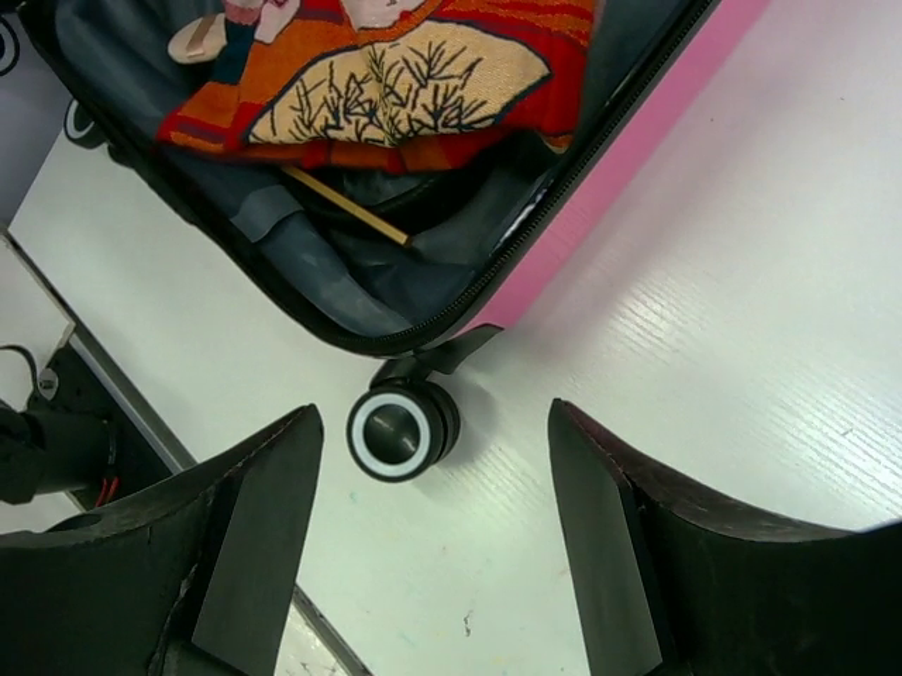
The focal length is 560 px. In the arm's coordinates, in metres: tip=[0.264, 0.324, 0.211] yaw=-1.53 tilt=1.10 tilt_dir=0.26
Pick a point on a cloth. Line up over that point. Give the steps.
Cloth: at (389, 85)
Spot straight below the gripper: (576, 428)
Offset right in the picture: about -0.053 m
Offset up in the picture: about 0.154 m
Picture right, in the arm's axes = (cos(yaw), sin(yaw)) = (cos(-1.53), sin(-1.53)) = (0.041, -0.999)
Picture up, in the arm's axes = (-sin(yaw), cos(yaw)) = (0.999, 0.041)
Move = offset right * picture right + offset up * picture up = -0.053 * (0.041, -0.999) + 0.154 * (0.999, 0.041) = (0.152, 0.059) m
Target = tip + move = (0.264, 0.324) + (0.152, 0.059) = (0.416, 0.383) m
Length of the move = sqrt(0.152^2 + 0.059^2) = 0.163 m
Already lined up (within 0.02 m)? 0.163 >= 0.02, so no
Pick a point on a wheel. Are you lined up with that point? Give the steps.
Wheel: at (402, 423)
Spot straight below the gripper: (576, 428)
Offset right in the picture: about -0.086 m
Offset up in the picture: about 0.004 m
Picture right, in the arm's axes = (cos(yaw), sin(yaw)) = (cos(-1.53), sin(-1.53)) = (0.041, -0.999)
Picture up, in the arm's axes = (-sin(yaw), cos(yaw)) = (0.999, 0.041)
Move = offset right * picture right + offset up * picture up = -0.086 * (0.041, -0.999) + 0.004 * (0.999, 0.041) = (0.000, 0.086) m
Target = tip + move = (0.264, 0.324) + (0.000, 0.086) = (0.264, 0.410) m
Length of the move = sqrt(0.000^2 + 0.086^2) = 0.086 m
Lined up (within 0.02 m)? 0.086 >= 0.02, so no
